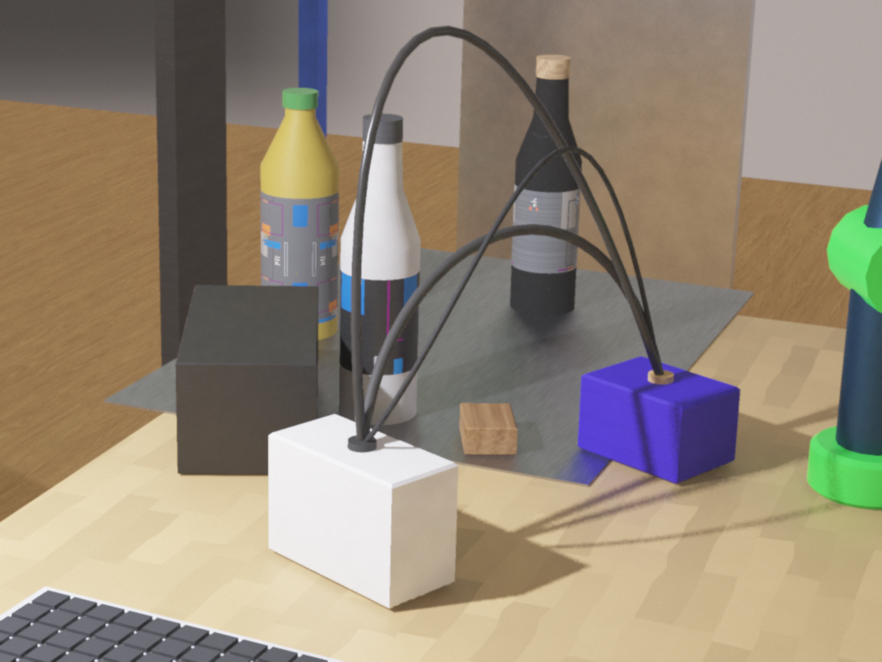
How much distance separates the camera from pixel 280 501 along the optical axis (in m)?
1.165

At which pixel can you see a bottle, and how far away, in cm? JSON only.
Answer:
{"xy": [382, 279], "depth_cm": 137.0}

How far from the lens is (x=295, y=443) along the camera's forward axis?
1145mm

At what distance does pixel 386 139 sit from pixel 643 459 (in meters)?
0.298

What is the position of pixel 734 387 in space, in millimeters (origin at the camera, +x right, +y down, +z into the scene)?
(212, 41, 1333)

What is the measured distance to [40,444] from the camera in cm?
357.9

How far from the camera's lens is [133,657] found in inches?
39.85

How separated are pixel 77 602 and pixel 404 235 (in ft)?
1.369

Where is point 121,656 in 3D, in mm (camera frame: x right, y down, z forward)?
(-175, 178, 1013)

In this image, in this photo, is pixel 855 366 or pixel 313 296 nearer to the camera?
pixel 855 366

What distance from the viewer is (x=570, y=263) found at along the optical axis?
167.9cm

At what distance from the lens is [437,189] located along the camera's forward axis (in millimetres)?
5685

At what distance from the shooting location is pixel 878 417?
1.273 m

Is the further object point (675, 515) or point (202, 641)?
point (675, 515)

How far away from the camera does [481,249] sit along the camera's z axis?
111.7 cm

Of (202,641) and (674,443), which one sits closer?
(202,641)

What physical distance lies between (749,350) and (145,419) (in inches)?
90.19

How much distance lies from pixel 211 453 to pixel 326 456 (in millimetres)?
196
